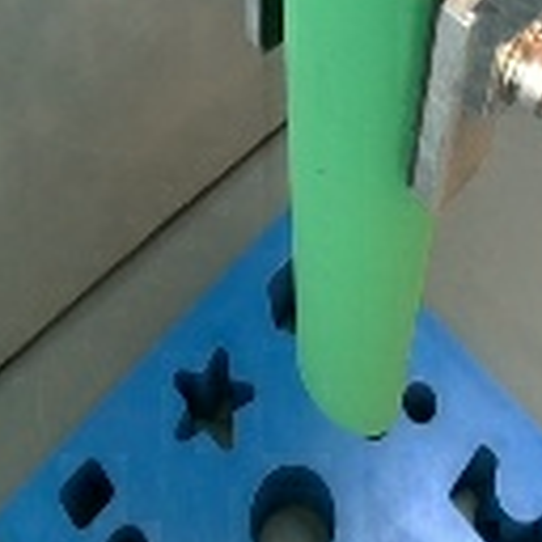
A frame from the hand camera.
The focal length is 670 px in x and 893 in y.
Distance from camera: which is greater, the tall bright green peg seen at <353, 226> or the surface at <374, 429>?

Farther: the surface at <374, 429>

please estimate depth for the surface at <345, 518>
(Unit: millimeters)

332 millimeters.

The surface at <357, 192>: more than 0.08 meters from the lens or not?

yep

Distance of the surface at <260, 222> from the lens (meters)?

It's about 0.469 meters away.

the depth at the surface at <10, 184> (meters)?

Estimated at 0.415 meters.

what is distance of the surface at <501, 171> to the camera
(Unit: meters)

Approximately 0.479 meters.

